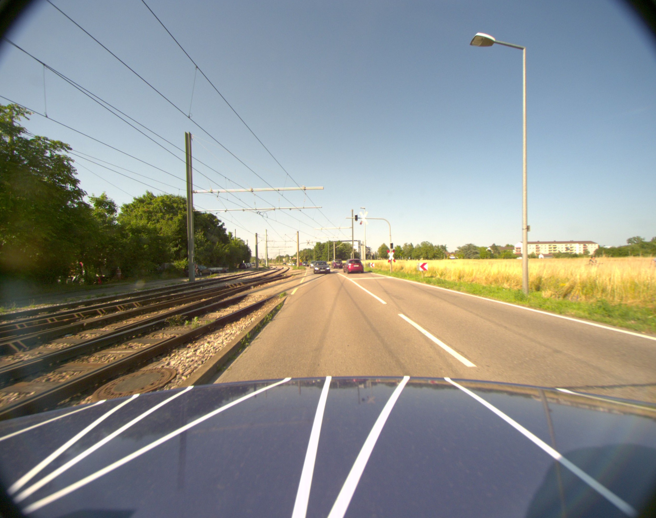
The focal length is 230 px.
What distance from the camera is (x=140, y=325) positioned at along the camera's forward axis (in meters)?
6.78

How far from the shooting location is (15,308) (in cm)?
994

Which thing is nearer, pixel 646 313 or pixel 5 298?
pixel 646 313

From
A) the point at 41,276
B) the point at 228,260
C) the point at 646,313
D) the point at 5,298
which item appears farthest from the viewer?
the point at 228,260

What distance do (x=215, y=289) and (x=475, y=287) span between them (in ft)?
46.3

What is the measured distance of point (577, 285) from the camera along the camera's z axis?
24.1ft

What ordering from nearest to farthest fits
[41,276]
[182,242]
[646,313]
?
[646,313] < [41,276] < [182,242]

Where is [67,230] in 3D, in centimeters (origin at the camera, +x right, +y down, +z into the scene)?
(-1713, -204, 1505)

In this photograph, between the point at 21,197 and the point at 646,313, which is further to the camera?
the point at 21,197

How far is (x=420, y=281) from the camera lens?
14.3 meters

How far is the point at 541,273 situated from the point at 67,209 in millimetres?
24353

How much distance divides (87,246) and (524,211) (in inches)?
1006

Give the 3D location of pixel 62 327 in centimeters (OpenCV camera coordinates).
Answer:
(-710, 175, 613)

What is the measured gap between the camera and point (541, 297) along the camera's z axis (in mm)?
7809

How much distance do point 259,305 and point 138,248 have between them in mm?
23166

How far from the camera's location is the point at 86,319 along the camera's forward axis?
7316 millimetres

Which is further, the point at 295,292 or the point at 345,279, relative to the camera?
the point at 345,279

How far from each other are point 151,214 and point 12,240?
25947mm

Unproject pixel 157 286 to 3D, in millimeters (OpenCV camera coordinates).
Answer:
(-13489, 1955, 18046)

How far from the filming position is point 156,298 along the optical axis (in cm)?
1124

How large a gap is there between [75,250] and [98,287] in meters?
5.72

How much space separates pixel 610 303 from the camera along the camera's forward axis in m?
6.30

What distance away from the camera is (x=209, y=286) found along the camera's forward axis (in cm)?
1653
